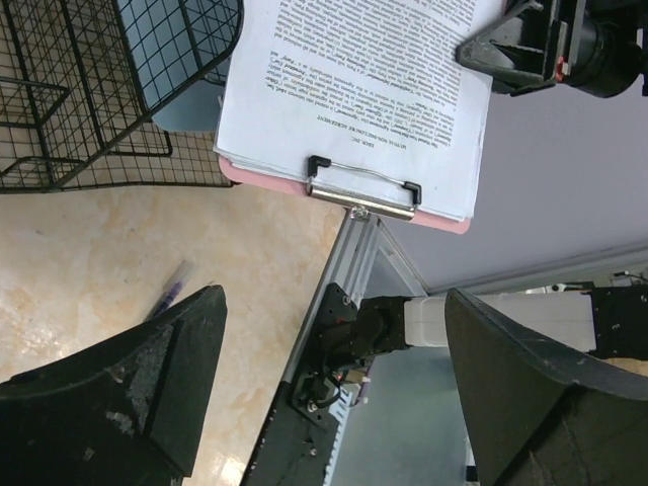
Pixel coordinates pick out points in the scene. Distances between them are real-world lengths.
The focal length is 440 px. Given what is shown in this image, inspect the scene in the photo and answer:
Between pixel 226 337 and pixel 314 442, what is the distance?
0.181m

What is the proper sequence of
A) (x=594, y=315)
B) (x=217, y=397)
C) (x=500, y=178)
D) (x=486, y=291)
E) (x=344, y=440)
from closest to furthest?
(x=594, y=315), (x=217, y=397), (x=344, y=440), (x=500, y=178), (x=486, y=291)

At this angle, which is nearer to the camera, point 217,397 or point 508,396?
point 508,396

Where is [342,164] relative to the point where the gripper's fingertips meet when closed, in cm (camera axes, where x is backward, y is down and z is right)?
(-16.3, -7.5, 1.1)

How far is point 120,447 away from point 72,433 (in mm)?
17

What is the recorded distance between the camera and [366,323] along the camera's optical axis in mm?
527

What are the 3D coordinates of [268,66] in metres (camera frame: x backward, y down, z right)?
(-0.291, -0.118, -0.037)

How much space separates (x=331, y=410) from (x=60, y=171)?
0.425 meters

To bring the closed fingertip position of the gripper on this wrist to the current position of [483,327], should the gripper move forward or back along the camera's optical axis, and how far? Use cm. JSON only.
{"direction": "back", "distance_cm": 4.0}

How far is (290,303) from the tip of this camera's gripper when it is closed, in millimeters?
444

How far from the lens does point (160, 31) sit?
275 mm

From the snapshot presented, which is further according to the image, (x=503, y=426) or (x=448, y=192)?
(x=448, y=192)

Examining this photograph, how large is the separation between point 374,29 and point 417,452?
0.657m

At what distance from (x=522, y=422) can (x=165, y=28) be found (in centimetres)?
28.8

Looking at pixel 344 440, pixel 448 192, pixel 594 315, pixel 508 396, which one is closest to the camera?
pixel 508 396

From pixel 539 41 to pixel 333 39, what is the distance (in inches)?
7.45

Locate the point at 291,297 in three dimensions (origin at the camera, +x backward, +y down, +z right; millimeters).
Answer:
(-592, 73, -44)

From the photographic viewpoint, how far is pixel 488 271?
2.791 feet

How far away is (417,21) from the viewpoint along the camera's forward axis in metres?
0.341

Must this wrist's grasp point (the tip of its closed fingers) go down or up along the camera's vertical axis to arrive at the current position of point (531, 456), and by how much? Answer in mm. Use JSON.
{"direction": "down", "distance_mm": 22}

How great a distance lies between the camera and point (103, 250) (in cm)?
40.6

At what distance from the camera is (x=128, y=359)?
0.280ft

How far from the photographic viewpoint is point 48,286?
36.1 centimetres

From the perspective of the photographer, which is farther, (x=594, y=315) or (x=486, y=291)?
(x=486, y=291)

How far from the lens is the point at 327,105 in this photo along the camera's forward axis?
1.017ft

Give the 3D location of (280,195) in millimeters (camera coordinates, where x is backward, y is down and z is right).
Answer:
(-630, -68, -61)

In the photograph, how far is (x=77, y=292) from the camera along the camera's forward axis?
37.8cm
